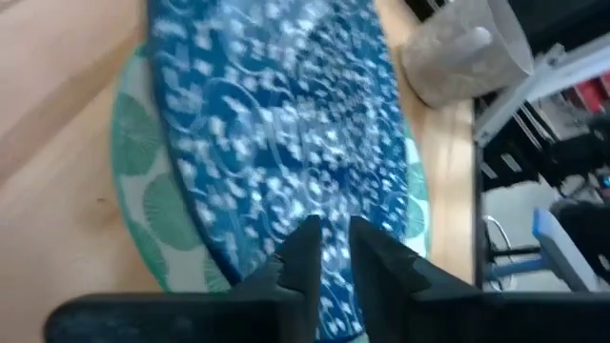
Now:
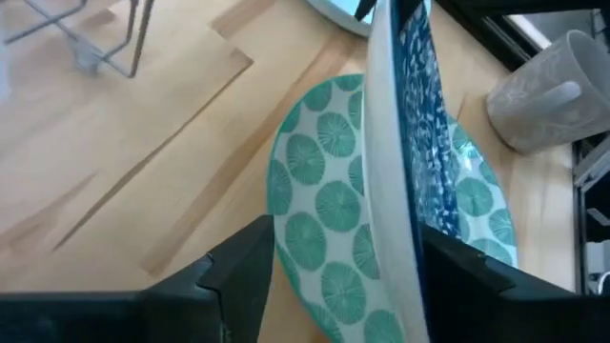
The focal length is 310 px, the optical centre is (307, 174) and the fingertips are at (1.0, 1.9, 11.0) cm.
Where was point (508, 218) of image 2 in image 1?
[421, 172]
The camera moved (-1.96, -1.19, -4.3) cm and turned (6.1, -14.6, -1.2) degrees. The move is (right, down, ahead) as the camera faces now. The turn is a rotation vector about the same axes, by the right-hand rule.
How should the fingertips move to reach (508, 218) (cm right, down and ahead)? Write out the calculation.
Same point in image 1: (421, 172)
Lens distortion: small, but the point shifts too little to triangulate reliably
Depth by eye ~ 25.4 cm
Right of the camera ~ 16.7 cm
Down from the camera ~ 3.7 cm
Offset = (right, down, depth) - fingertips = (16.7, 3.7, 25.4) - (1.0, 1.9, 11.0) = (15.7, 1.8, 14.4) cm
Would closing now pinch that exact spot? no
